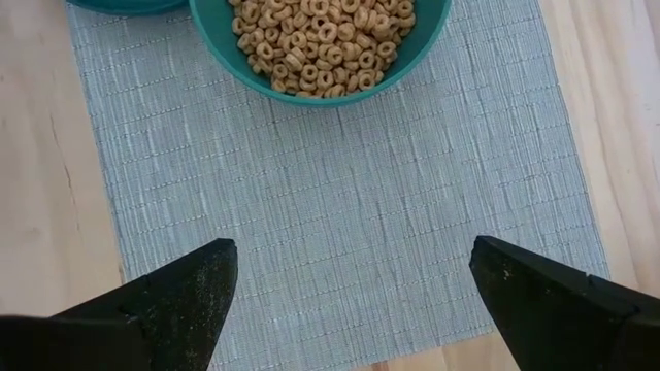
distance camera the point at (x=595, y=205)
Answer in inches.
10.0
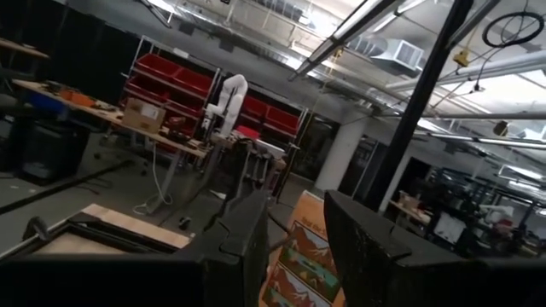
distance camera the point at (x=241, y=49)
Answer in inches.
187.1
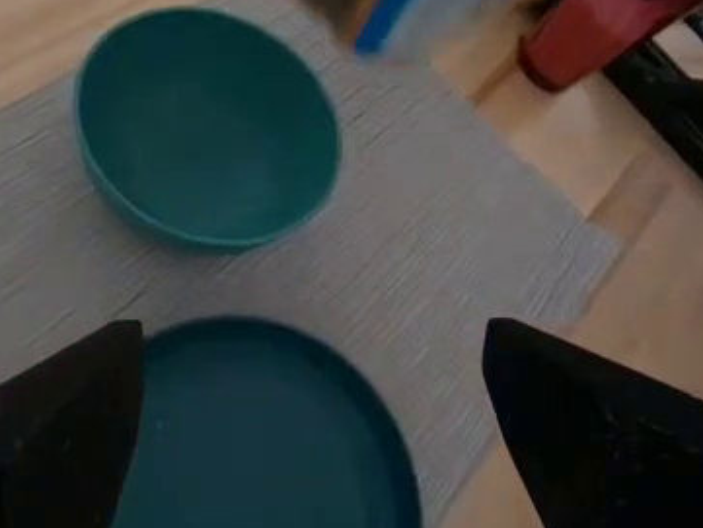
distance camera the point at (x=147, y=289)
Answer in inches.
13.8
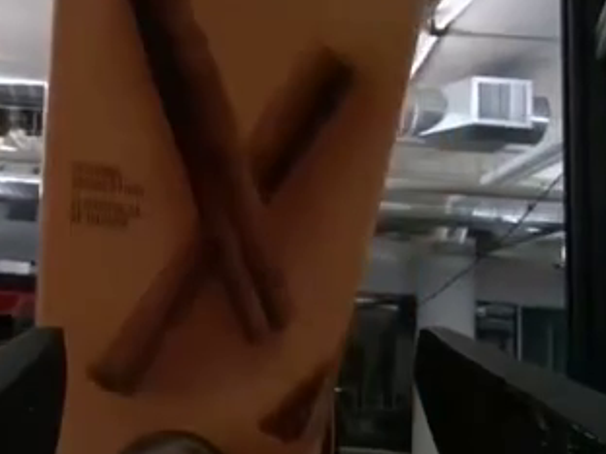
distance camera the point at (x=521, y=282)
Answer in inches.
208.6
